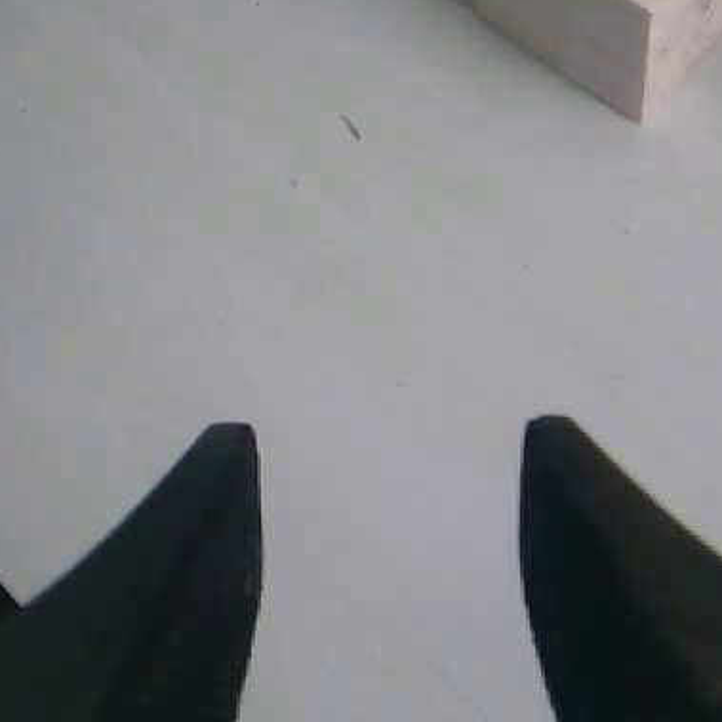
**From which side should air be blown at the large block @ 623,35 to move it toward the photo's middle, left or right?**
Right.

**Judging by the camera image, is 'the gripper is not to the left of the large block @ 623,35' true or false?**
False.

